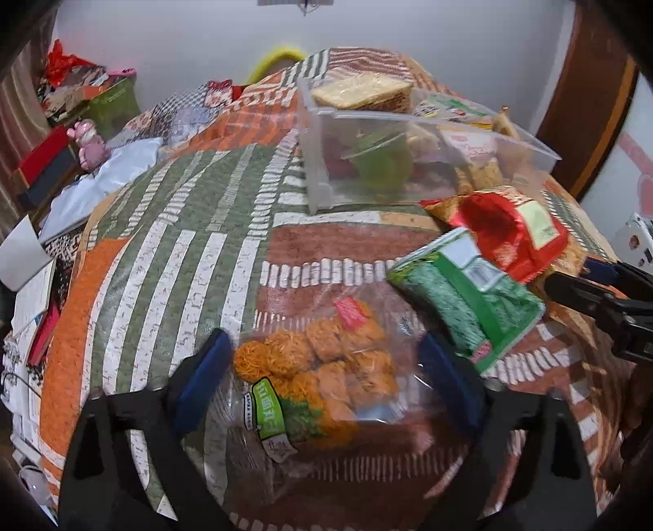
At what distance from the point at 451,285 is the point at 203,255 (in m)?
0.143

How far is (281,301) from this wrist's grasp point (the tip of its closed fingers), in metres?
0.029

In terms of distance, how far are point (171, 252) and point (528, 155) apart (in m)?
0.298

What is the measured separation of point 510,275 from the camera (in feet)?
0.345

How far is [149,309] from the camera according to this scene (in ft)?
0.388

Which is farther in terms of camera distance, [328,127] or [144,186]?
[144,186]

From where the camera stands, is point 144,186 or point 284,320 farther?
point 144,186

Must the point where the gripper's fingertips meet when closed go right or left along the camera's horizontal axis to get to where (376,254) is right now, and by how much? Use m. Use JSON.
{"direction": "right", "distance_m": 0.030}

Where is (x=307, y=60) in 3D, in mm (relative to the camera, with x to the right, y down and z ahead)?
(-50, -496, 462)

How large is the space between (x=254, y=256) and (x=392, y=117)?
120 mm

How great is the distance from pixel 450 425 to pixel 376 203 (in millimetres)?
154

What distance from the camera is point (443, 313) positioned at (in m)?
0.107

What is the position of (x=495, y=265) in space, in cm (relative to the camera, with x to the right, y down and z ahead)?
(9.0, 0.1, 11.3)

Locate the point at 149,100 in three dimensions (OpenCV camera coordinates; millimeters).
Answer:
(-1150, -1054, 1044)

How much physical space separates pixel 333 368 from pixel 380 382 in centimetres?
2.0

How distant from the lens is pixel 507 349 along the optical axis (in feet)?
0.313

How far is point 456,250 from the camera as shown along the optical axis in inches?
4.65

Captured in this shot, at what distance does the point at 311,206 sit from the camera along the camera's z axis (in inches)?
6.92

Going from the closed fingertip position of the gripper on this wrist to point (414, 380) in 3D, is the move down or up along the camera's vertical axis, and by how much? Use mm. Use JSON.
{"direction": "down", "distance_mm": 19}

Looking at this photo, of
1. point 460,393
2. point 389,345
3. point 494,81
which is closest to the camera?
point 460,393

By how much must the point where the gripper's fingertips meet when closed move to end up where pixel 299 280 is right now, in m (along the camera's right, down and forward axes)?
(-0.016, -0.025, 0.012)

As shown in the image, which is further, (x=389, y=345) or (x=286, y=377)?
(x=389, y=345)

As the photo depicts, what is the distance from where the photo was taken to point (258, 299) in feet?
0.434

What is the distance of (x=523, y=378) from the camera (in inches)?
3.61

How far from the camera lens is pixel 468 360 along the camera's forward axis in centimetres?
8.3

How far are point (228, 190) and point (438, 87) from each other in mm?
557

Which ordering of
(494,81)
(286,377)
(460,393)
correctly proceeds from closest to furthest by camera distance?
(460,393), (286,377), (494,81)
